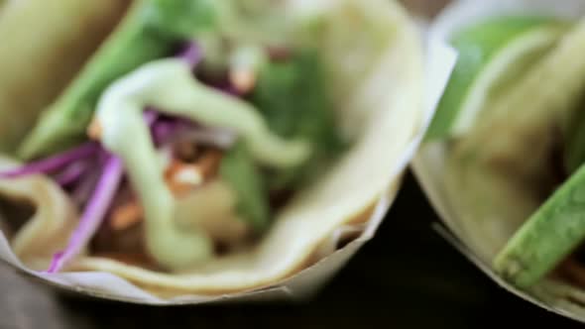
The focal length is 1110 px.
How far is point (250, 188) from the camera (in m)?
0.290
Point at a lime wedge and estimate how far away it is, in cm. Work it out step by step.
Position in the image: (490, 66)
Edge pixels: (426, 139), (537, 17)
Size in the image = √((537 − 426)² + (139 − 17)²) = 165 px
Actual size ≈ 4.2 cm
Depth = focal length × actual size ÷ size in the image = 1110 × 4.2 ÷ 165 = 28.3 cm
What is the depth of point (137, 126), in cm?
27.0
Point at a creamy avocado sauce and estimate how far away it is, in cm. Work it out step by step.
Position in the image: (144, 154)
Edge pixels: (164, 60), (197, 261)
Size in the image = √((197 − 164)² + (261 − 60)²) = 204 px
Actual size ≈ 5.1 cm
Depth = focal length × actual size ÷ size in the image = 1110 × 5.1 ÷ 204 = 27.8 cm
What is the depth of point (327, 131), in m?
0.309
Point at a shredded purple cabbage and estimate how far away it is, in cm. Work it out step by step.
Position in the image: (91, 213)
Edge pixels: (57, 272), (121, 161)
Size in the image = √((121 − 57)² + (272 − 161)²) = 128 px
Actual size ≈ 3.3 cm
Depth = focal length × actual size ÷ size in the image = 1110 × 3.3 ÷ 128 = 28.6 cm
